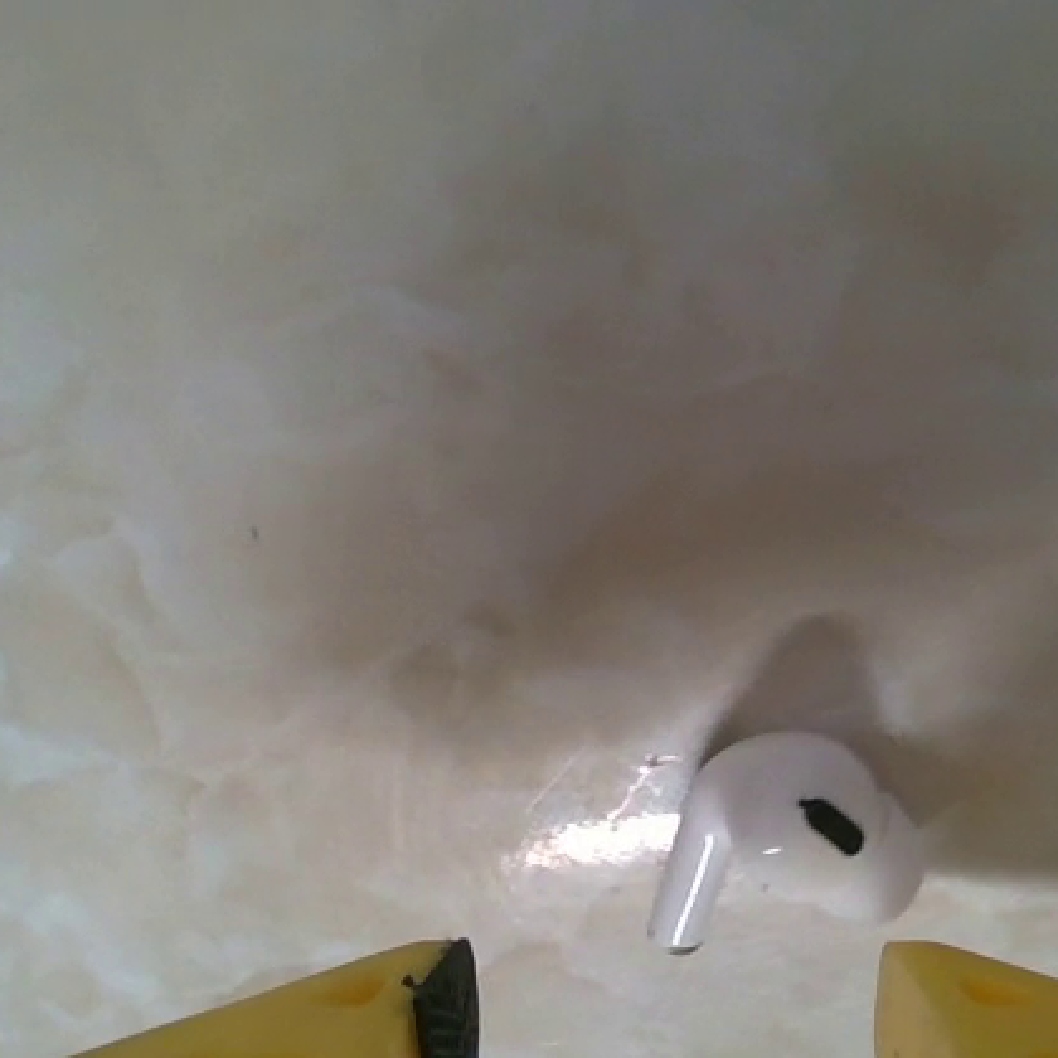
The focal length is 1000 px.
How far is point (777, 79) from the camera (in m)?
0.077
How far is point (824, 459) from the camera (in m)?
0.088
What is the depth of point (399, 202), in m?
0.088
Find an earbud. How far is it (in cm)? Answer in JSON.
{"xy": [787, 804], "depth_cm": 9.3}
